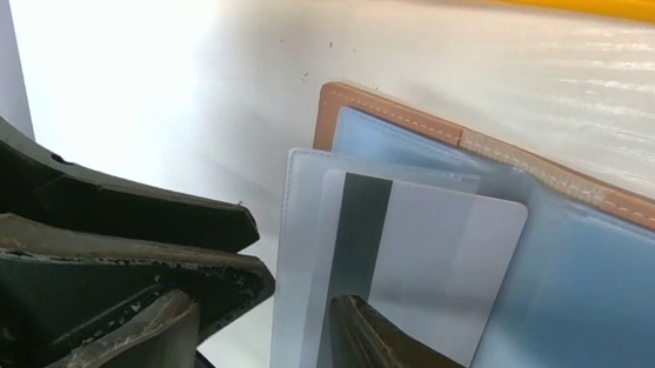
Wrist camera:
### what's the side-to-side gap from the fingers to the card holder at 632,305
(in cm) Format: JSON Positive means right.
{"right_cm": 9.1}

